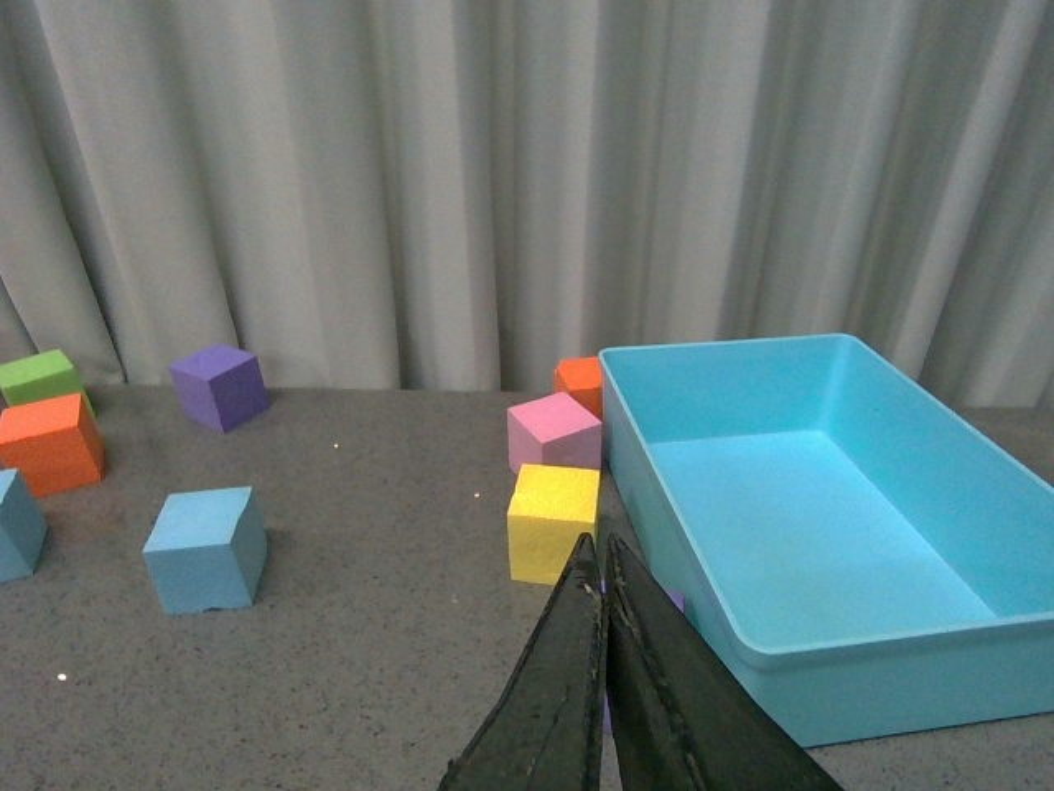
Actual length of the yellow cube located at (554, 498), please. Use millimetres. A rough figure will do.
84 mm
